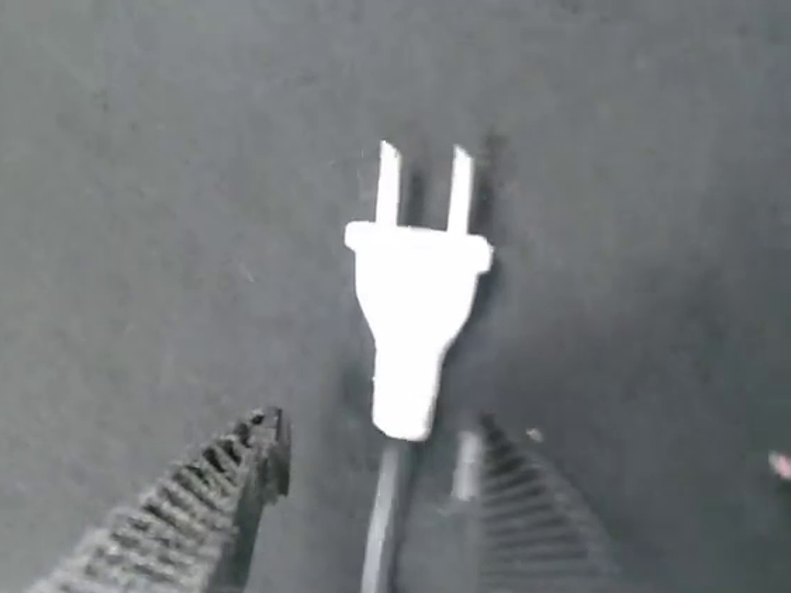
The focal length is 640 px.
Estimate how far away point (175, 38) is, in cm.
12.9
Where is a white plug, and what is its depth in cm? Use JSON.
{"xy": [417, 273], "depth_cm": 11.7}
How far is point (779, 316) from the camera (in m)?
0.111
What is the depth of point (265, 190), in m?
0.130
